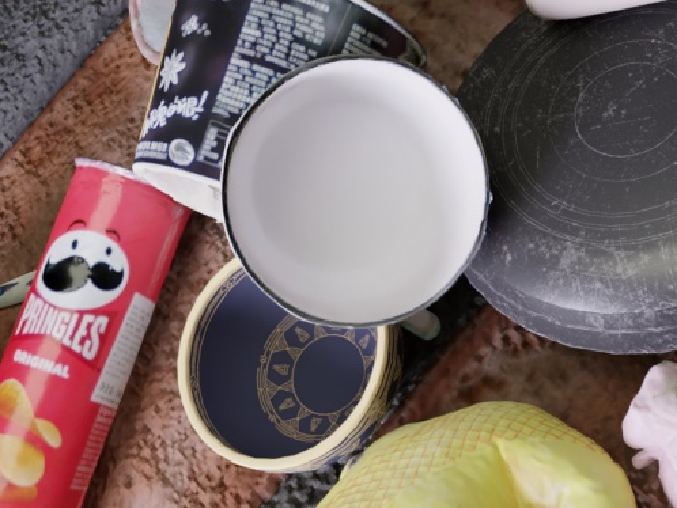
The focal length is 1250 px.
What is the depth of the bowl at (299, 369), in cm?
61.5
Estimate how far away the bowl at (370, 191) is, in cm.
54.9
